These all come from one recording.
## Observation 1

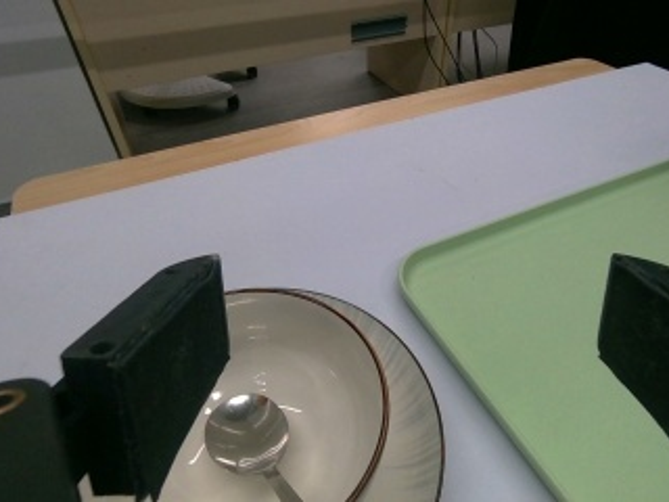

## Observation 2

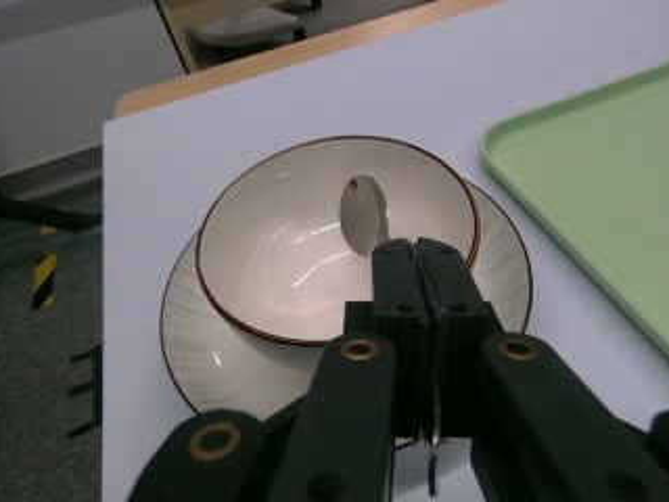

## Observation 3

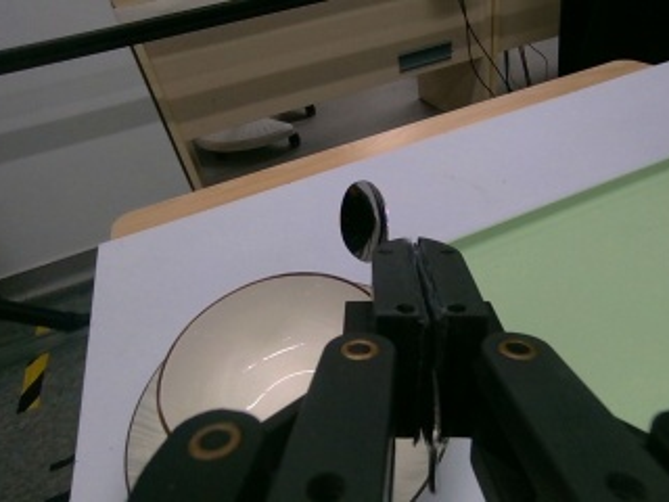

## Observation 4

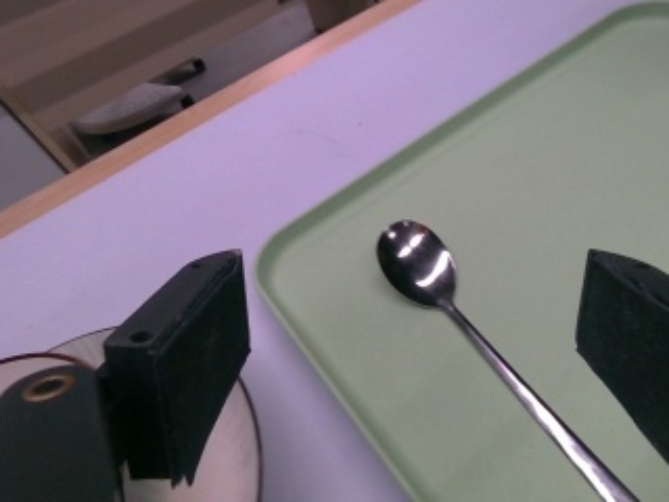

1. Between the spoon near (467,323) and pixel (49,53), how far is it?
around 1.353 m
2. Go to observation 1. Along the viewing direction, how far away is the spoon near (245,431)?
around 0.206 m
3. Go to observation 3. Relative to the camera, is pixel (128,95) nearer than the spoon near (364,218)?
no
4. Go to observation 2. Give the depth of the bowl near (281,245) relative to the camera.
around 0.225 m
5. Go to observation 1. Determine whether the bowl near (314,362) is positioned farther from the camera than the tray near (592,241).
no
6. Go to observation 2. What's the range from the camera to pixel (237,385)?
around 0.210 m
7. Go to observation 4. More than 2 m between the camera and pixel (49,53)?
no
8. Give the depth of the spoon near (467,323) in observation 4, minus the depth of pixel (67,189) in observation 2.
-1.247 m
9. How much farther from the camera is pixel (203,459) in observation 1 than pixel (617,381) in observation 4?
0.127 m
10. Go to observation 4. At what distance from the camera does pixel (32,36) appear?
around 1.149 m
